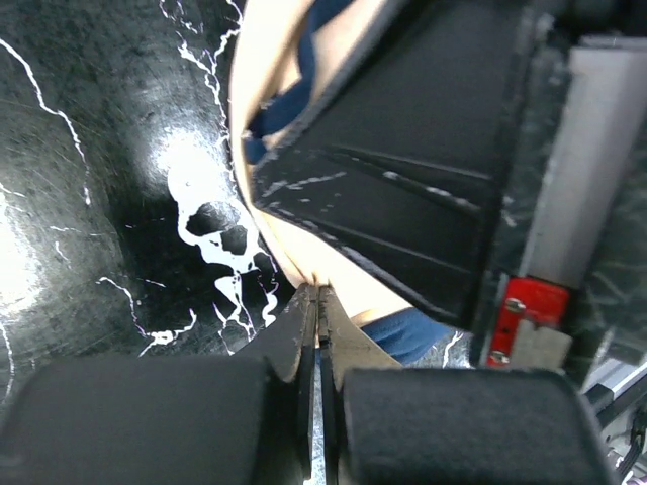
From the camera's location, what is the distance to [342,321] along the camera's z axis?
0.351 feet

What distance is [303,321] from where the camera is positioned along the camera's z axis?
0.106 m

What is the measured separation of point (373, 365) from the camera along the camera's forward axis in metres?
0.078

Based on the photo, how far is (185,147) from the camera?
0.120 m

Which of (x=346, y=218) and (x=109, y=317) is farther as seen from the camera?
(x=109, y=317)

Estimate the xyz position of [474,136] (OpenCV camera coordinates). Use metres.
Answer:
(0.027, -0.019, 0.070)

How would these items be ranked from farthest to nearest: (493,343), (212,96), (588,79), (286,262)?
(286,262) > (212,96) > (493,343) > (588,79)

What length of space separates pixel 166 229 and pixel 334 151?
0.063 m

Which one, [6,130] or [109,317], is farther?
[109,317]

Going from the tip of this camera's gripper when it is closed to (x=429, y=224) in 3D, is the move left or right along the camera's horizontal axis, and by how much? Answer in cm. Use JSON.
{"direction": "right", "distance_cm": 2.4}

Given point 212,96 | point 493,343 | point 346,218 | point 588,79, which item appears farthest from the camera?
point 212,96

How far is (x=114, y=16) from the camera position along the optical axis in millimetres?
104

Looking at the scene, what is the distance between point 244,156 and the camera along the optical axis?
0.405ft

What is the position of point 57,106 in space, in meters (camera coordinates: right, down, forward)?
(-0.071, -0.037, 0.103)

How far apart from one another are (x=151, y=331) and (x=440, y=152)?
0.106m

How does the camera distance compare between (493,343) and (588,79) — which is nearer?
(588,79)

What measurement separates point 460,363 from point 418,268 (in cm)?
14.5

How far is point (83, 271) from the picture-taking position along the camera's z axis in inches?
4.55

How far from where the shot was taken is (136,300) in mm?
124

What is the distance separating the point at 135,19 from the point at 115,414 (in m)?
0.113

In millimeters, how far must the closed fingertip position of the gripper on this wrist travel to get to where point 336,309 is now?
33

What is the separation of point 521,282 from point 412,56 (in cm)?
4.6

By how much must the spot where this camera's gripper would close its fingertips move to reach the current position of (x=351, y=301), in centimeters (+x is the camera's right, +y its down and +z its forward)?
(1.2, 0.2, 0.1)

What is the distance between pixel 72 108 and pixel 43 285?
50 millimetres

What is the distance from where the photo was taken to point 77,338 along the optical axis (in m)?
0.119

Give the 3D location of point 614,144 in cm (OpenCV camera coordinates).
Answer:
(3.8, -1.3, 5.1)
